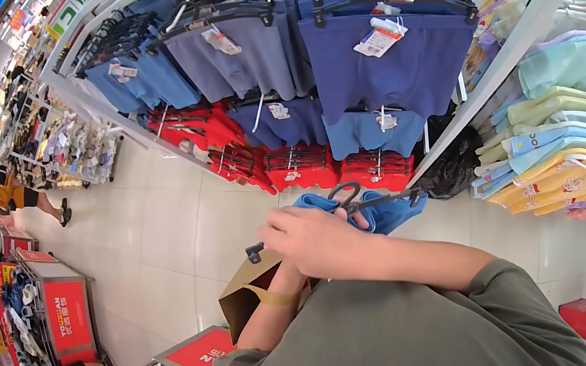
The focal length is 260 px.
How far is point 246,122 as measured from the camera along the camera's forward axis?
2.773 feet

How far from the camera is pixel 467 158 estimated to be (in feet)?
3.20

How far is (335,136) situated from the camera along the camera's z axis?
2.766 ft

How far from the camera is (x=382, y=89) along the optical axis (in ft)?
1.70

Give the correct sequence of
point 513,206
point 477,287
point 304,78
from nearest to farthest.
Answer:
point 477,287, point 304,78, point 513,206

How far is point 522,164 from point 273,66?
73.2cm

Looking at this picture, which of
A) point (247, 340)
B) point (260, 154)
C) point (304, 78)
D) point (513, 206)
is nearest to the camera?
point (247, 340)

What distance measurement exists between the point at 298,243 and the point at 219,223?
1.51m

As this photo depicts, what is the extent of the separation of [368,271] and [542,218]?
5.516 ft

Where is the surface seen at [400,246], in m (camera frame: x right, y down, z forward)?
(0.124, 0.075, 0.271)

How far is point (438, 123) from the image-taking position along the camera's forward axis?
1.23 m

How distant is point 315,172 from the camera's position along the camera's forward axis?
1161 millimetres

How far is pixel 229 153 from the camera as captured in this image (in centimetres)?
127.2

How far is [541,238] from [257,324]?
5.826 feet

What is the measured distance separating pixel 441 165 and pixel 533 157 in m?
0.65

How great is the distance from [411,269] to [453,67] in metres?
0.42

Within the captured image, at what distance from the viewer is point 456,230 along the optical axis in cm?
126.4

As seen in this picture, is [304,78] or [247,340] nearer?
[247,340]

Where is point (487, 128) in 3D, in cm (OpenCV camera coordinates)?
(100.1, -31.2, 103.5)

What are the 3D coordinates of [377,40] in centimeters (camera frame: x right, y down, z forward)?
(13.6, -25.5, 38.1)

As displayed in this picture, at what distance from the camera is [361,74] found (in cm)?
48.5

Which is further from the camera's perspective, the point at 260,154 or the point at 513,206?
the point at 260,154
